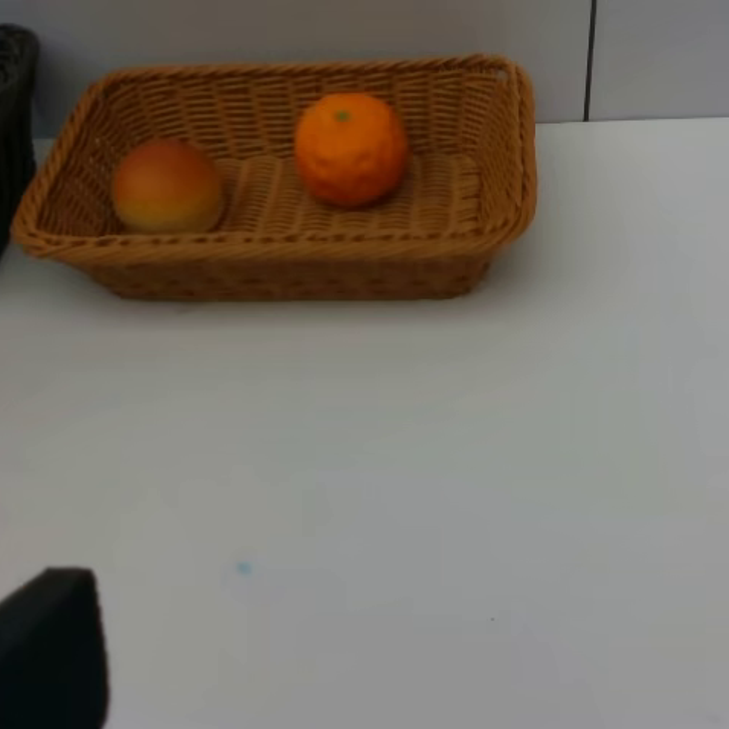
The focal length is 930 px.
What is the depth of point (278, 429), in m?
0.49
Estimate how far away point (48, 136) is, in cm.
67.8
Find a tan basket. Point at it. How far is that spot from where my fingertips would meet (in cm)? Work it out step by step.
Where the fingertips would meet: at (435, 599), depth: about 12.0 cm
Tan basket: at (278, 267), depth: about 51.8 cm
Ahead = object depth - fingertip depth = 51.8 - 12.0 = 39.8 cm
Right of the fingertips: about -7.9 cm
Down from the fingertips: about -8.6 cm
Straight-line distance = sqrt(ahead^2 + right^2 + down^2) = sqrt(39.8^2 + (-7.9)^2 + (-8.6)^2) = 41.5 cm
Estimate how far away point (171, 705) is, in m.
0.40
